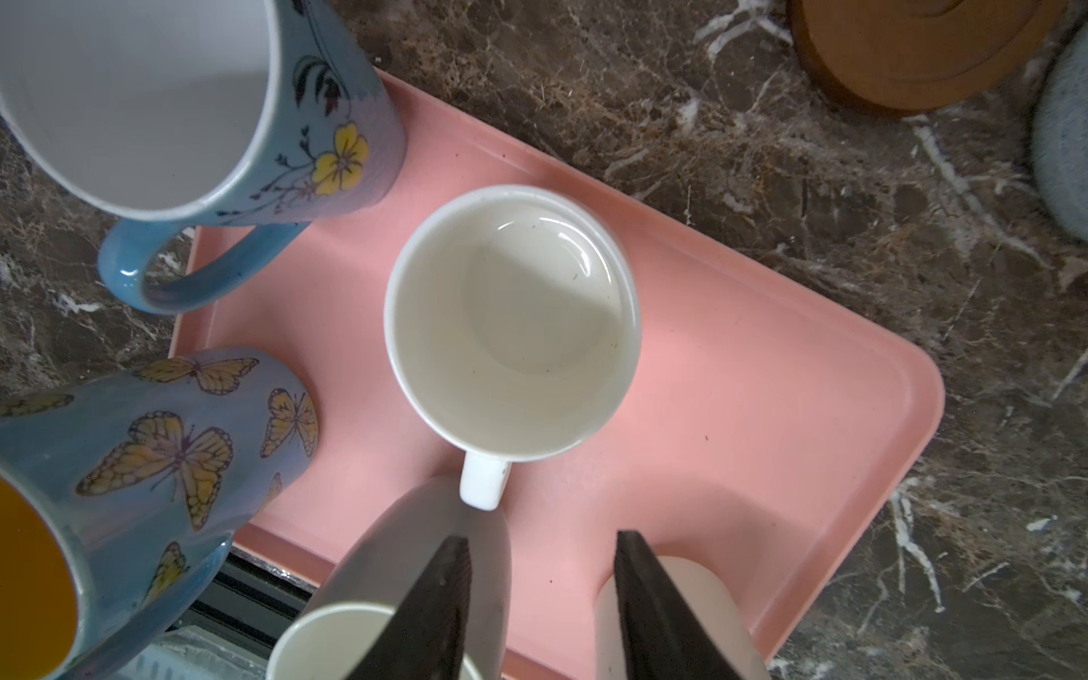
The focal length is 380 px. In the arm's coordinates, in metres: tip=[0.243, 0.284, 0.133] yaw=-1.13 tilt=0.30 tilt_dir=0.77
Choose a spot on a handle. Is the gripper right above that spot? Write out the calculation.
Handle: pixel (485, 473)
Where the gripper would land: (560, 393)
Gap right in the picture ~ -0.024 m
Gap up in the picture ~ -0.004 m
Picture right, in the arm's axes = (cos(yaw), sin(yaw)) = (cos(-1.13), sin(-1.13)) = (0.427, -0.904)
Picture up, in the arm's axes = (-sin(yaw), cos(yaw)) = (0.904, 0.427)
Move = gap right * picture right + gap up * picture up = -0.024 * (0.427, -0.904) + (-0.004) * (0.904, 0.427) = (-0.014, 0.020) m
New position = tip + move = (0.243, 0.284) + (-0.014, 0.020) = (0.229, 0.304) m
Length of the move = sqrt((-0.014)**2 + 0.020**2) = 0.024 m
Lined up (within 0.02 m)? 0.024 >= 0.02, so no
